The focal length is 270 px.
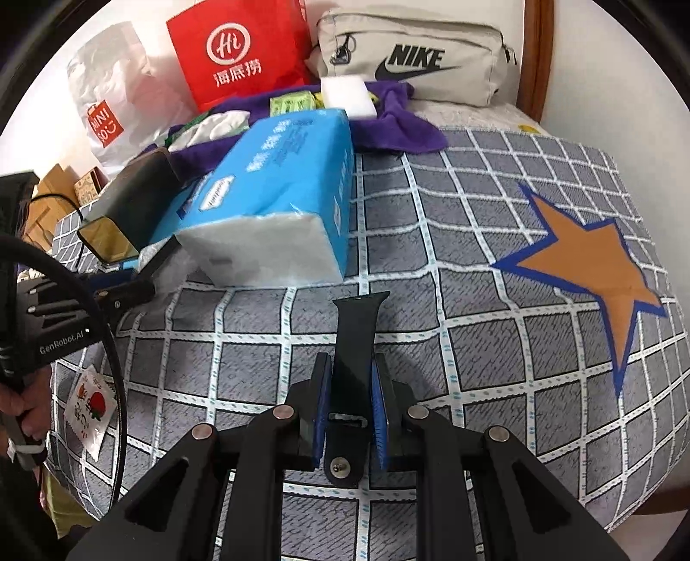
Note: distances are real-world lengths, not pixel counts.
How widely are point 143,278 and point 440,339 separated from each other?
22.2cm

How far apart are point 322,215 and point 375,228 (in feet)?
0.222

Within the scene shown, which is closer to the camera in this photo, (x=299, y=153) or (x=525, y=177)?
(x=299, y=153)

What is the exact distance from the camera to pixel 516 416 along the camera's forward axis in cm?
9.5

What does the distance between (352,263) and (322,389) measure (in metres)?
0.089

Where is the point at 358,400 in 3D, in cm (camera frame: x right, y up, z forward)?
(0.3, -4.7, 11.1)

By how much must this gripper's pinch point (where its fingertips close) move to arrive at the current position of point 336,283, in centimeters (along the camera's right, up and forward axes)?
(-0.9, 4.2, 2.4)

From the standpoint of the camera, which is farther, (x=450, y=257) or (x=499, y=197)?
(x=499, y=197)

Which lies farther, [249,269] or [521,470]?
[249,269]

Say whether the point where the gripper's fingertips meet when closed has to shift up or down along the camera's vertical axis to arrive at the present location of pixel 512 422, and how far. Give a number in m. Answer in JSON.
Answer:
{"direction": "down", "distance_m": 0.022}

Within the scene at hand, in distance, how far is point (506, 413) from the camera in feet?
0.313

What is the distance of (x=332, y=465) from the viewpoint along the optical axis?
99mm

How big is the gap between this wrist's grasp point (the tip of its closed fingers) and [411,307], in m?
0.043

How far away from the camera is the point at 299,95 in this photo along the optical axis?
0.245 meters

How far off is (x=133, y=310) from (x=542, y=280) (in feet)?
0.970

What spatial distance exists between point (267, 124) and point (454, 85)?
334 mm

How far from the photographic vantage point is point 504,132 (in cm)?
22.9

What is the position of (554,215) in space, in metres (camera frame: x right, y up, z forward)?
(0.179, 0.069, 0.175)

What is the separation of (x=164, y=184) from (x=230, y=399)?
248 mm

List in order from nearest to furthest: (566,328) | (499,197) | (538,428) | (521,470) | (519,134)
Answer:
(521,470) < (538,428) < (566,328) < (499,197) < (519,134)

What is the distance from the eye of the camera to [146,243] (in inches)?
8.08

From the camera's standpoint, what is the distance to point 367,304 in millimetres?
128

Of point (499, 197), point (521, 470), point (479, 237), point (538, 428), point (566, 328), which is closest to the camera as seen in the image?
point (521, 470)

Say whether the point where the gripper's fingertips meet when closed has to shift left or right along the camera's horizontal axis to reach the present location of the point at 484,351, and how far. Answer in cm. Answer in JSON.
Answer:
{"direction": "right", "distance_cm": 6.1}

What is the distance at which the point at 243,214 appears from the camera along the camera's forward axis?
11.5cm

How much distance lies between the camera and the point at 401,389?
3.73 inches

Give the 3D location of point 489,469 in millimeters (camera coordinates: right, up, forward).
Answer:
(38, -48, 54)
